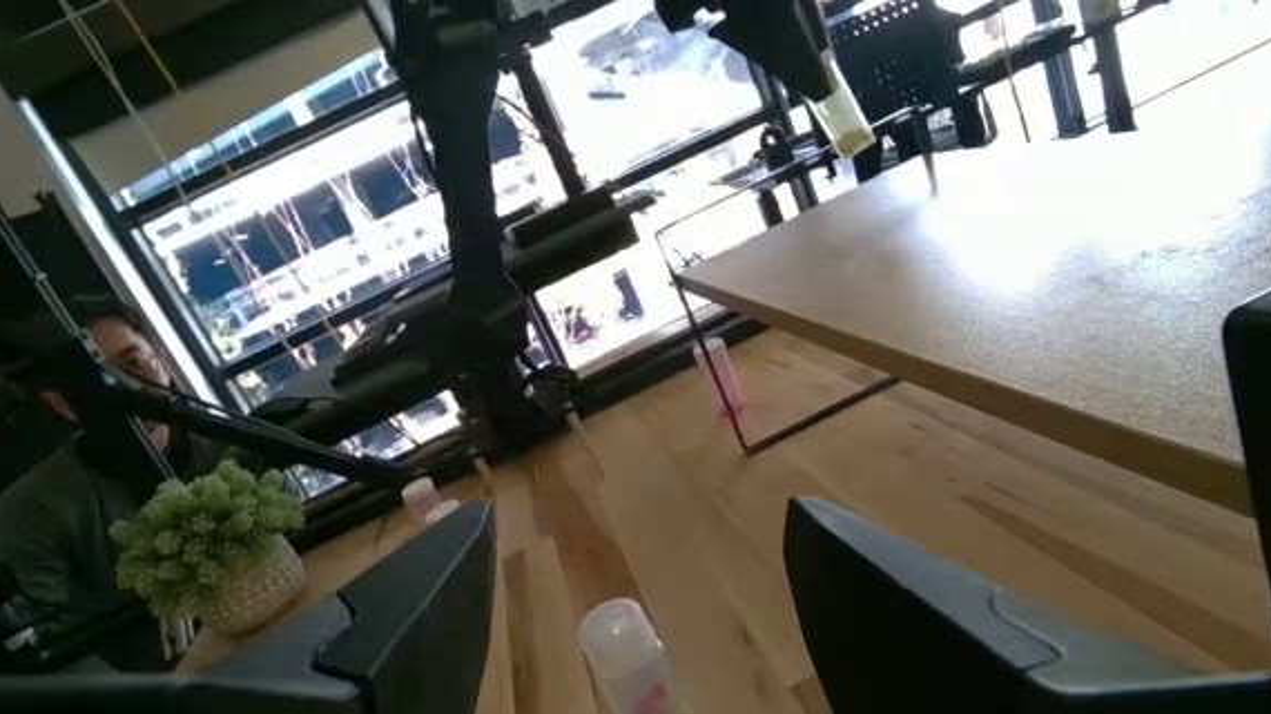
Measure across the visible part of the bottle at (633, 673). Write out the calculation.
Physical size ≈ 3.0 cm
Edge pixels: (602, 689), (664, 658)
Size in pixels = √((664 − 602)² + (689 − 658)²) = 69 px
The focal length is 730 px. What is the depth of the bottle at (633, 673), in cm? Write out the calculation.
Depth = focal length × physical size ÷ size in pixels = 730 × 3.0 ÷ 69 = 31.7 cm
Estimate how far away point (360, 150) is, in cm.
315.8
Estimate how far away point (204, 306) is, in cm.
324.0
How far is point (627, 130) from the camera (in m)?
3.522
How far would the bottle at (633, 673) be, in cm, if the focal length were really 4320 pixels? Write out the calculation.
Depth = focal length × physical size ÷ size in pixels = 4320 × 3.0 ÷ 69 = 187.8 cm
